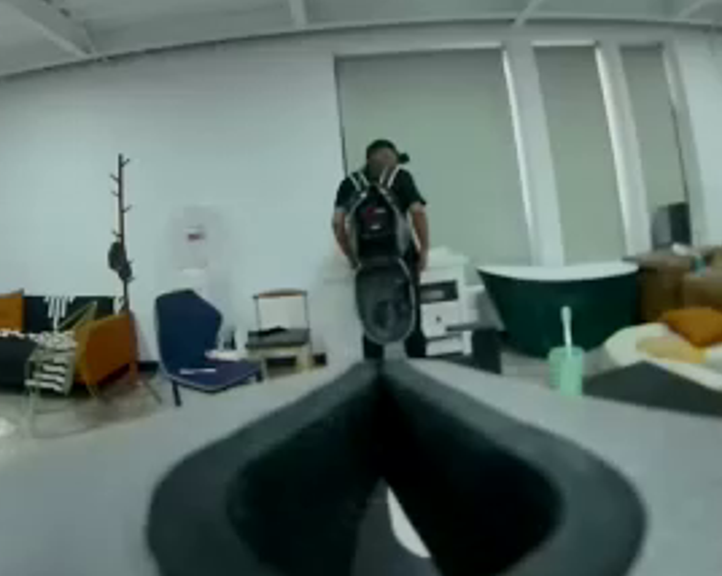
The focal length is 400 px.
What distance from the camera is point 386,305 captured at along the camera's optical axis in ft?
7.381

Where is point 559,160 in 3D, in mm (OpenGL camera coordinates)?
(1723, 1031, -3175)

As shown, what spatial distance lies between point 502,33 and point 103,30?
3.438m

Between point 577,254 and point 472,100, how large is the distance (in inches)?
63.82

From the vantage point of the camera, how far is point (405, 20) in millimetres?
2659

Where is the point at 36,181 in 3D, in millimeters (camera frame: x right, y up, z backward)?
(-2784, 732, -2878)

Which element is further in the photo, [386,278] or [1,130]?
[1,130]

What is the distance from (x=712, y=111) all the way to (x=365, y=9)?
365.3cm

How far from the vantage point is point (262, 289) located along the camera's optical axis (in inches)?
123.04

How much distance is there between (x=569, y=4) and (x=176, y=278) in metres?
3.935

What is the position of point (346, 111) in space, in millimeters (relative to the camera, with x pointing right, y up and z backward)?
(-123, 1402, -3041)

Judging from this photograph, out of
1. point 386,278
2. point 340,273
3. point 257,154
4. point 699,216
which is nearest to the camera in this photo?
point 386,278

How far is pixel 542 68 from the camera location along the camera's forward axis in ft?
9.953

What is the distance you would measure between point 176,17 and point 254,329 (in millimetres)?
2548

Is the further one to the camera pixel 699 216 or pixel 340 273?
pixel 699 216

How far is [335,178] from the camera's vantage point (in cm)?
304.2

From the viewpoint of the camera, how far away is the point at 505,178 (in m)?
3.225

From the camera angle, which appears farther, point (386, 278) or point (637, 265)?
point (637, 265)

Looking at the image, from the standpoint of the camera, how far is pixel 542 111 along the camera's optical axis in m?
3.040

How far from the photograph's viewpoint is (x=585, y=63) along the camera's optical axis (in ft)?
9.995

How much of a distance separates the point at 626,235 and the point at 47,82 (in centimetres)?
538.3

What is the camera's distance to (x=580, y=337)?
2.737m

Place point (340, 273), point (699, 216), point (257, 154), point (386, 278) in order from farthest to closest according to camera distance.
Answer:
point (699, 216), point (257, 154), point (340, 273), point (386, 278)
